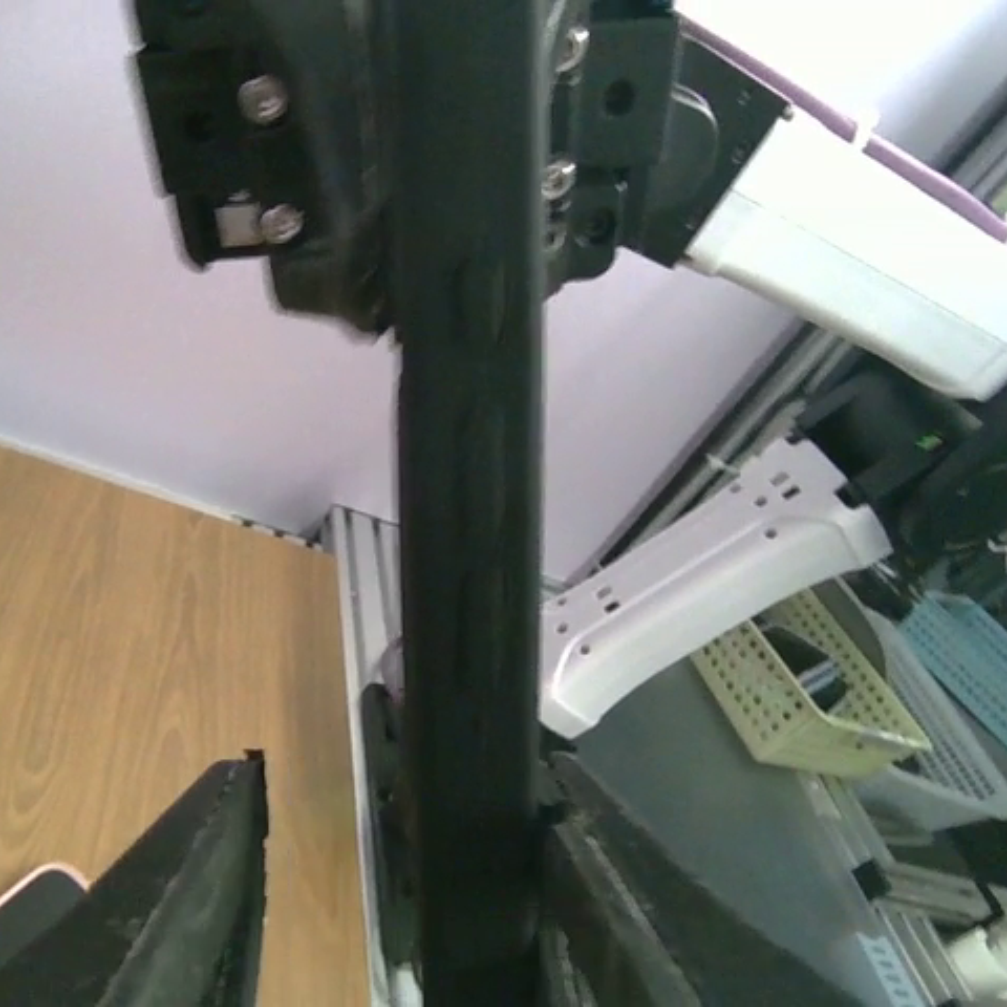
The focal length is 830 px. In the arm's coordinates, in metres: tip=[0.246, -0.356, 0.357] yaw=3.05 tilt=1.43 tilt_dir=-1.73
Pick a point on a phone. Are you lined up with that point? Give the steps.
Phone: at (22, 913)
Spot straight below the gripper: (391, 807)
Gap right in the picture ≈ -0.021 m
Gap up in the picture ≈ 0.146 m, ignoring height (the point only appears below the landing spot because of the viewpoint)
Picture right, in the arm's axes = (cos(yaw), sin(yaw)) = (cos(3.05), sin(3.05)) = (-0.996, 0.091)
Picture up, in the arm's axes = (-sin(yaw), cos(yaw)) = (-0.091, -0.996)
Move = gap right × picture right + gap up × picture up = -0.021 × (-0.996, 0.091) + 0.146 × (-0.091, -0.996) = (0.008, -0.147) m
Target = tip + move = (0.246, -0.356) + (0.008, -0.147) = (0.254, -0.503) m
Length of the move = √(0.008² + (-0.147)²) = 0.147 m
Lined up (within 0.02 m)? 0.147 ≥ 0.02, so no
